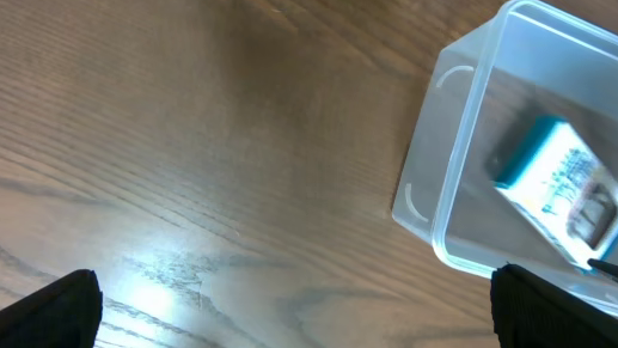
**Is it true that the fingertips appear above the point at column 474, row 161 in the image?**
No

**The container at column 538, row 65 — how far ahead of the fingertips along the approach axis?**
26.8 centimeters

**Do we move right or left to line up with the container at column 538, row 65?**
Right

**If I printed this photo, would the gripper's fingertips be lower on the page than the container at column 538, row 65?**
Yes

